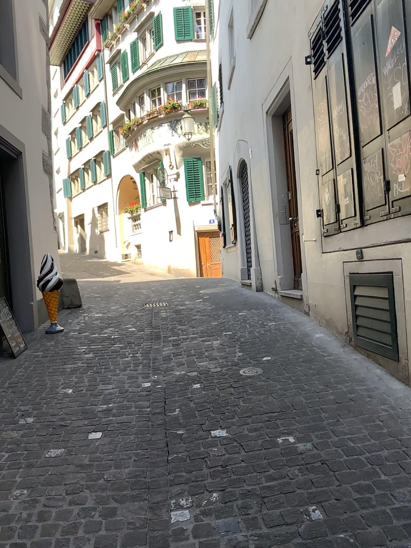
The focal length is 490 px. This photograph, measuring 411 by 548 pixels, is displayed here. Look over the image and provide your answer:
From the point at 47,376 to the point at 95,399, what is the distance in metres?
0.76

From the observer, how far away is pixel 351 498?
2172mm

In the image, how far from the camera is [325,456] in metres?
2.54

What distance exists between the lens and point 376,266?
146 inches

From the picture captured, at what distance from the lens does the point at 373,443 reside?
262 cm

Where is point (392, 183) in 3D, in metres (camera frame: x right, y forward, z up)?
(1.25, 3.26, 0.60)

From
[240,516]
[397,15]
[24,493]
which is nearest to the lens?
[240,516]

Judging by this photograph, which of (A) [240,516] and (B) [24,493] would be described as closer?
(A) [240,516]

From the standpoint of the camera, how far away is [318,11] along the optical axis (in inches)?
176

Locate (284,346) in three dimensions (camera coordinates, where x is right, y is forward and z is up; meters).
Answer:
(0.73, 4.57, -0.68)

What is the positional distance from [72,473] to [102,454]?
0.22 m

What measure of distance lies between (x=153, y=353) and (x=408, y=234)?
2570 mm

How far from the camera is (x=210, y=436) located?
2.90 meters

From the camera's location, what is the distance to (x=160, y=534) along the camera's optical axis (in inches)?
81.2

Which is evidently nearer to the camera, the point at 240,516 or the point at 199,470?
the point at 240,516

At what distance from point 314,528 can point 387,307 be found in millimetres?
1995

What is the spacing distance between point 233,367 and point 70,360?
156 centimetres

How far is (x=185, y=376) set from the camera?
13.1ft

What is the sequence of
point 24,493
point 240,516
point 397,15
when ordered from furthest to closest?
point 397,15
point 24,493
point 240,516

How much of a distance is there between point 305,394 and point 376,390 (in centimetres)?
48

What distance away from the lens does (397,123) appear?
3.11m

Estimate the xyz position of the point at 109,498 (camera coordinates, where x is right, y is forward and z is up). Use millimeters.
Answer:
(-458, 2350, -1072)
